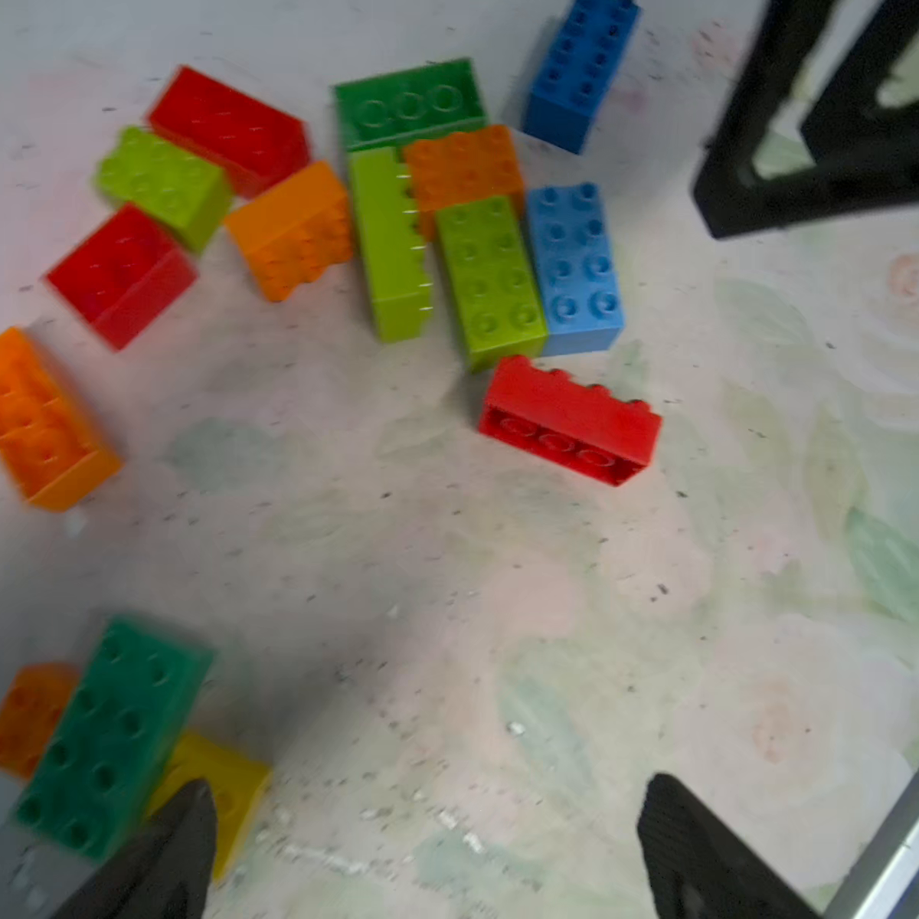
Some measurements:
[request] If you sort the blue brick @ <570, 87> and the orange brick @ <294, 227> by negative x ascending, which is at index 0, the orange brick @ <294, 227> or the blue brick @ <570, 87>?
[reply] the blue brick
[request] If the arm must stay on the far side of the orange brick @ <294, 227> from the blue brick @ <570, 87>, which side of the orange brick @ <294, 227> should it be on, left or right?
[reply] left
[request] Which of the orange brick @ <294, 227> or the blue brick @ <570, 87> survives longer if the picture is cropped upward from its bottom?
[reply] the blue brick
